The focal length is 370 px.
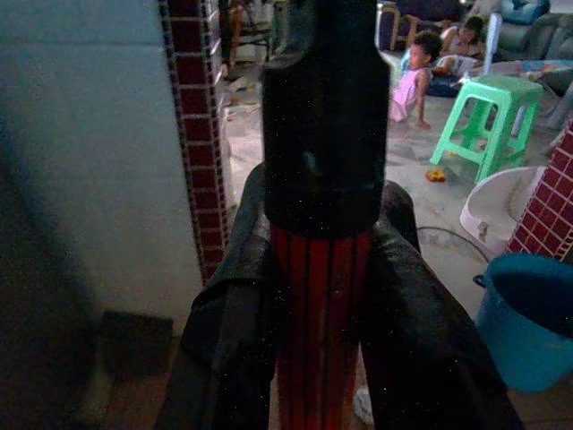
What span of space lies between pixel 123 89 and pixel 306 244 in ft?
2.107

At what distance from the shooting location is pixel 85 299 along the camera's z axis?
899 millimetres

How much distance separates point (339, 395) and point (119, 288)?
0.914 metres

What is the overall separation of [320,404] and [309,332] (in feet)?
0.082

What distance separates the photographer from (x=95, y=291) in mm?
886

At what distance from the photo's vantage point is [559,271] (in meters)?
0.911

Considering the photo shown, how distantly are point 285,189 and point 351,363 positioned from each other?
4.6cm

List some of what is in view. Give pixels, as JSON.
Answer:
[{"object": "person", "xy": [414, 75]}]

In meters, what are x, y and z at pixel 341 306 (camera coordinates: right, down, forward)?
(0.010, 0.018, 0.071)

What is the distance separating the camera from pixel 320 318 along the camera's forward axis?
0.072 metres

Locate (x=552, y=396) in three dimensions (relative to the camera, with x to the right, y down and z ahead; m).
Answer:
(0.642, 0.449, 0.889)

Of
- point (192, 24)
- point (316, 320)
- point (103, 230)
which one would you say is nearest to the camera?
point (316, 320)

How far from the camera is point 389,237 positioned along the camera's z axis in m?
0.073

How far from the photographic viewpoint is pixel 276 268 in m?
0.069

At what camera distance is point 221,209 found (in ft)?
2.451

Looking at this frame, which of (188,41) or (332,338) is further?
(188,41)

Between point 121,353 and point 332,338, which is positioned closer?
point 332,338

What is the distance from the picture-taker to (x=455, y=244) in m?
1.340
